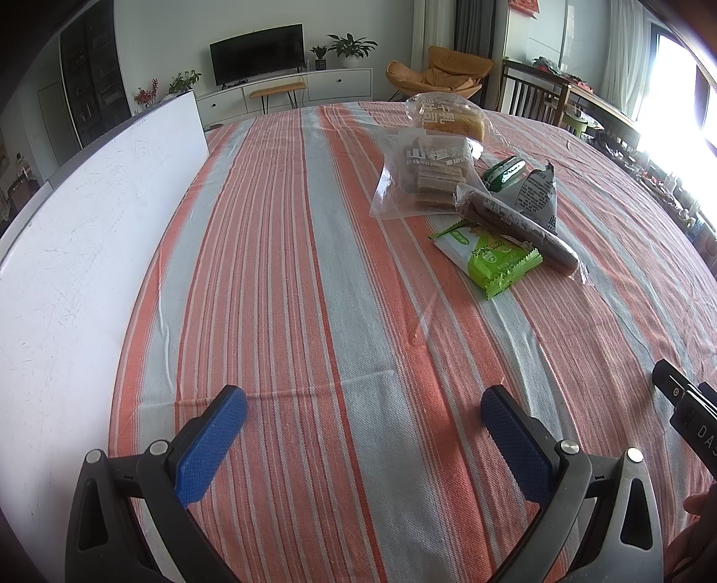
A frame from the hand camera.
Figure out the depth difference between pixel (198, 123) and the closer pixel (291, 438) It's 0.133 m farther away.
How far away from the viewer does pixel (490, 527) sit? Pixel (490, 527) sits about 0.075 m away.
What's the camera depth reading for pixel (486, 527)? Looks like 0.075 m.
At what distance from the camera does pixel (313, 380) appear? The depth is 0.116 m.
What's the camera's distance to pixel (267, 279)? 0.151 m or so.
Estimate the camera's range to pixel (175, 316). 0.136 m from the camera.
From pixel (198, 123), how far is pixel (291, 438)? Somewhere around 0.352 m.
